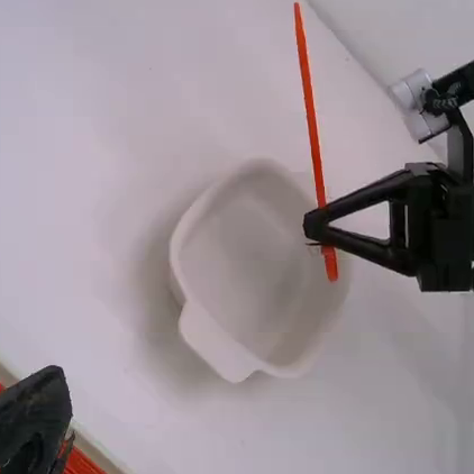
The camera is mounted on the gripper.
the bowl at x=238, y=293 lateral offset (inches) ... left 1.4
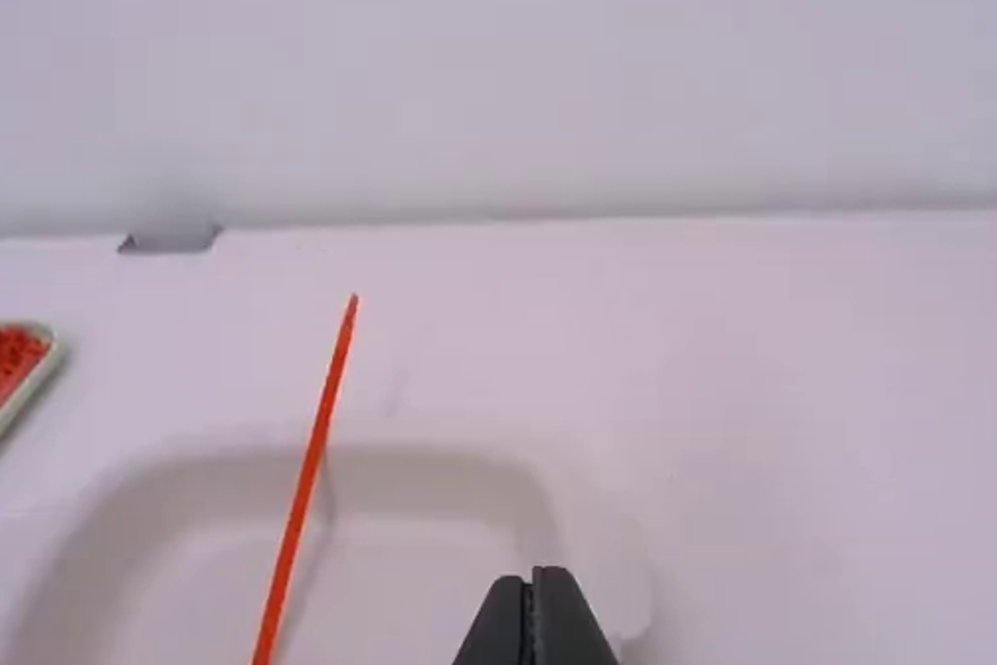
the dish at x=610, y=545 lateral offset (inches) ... right 1.1
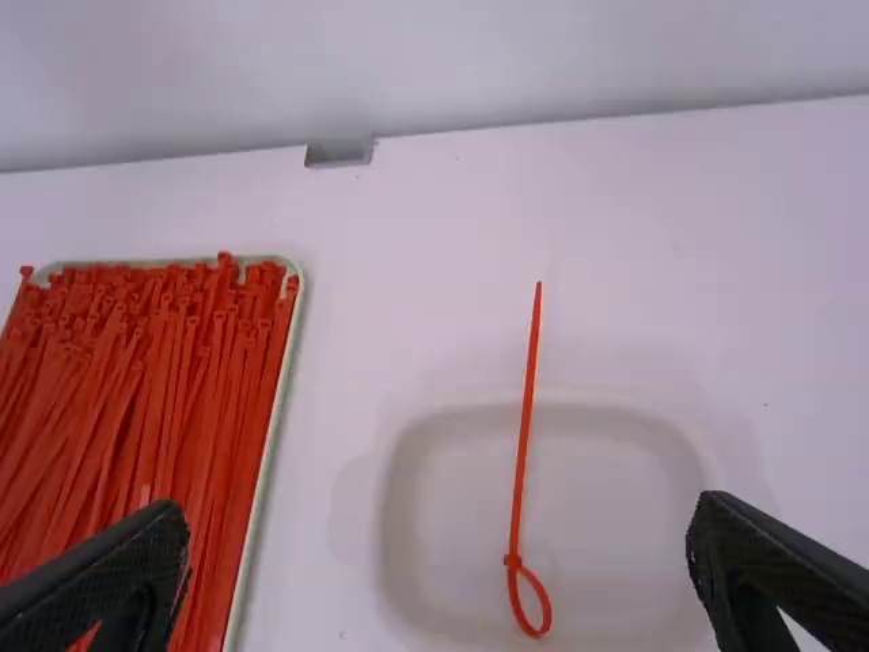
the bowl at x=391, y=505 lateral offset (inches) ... left 1.1
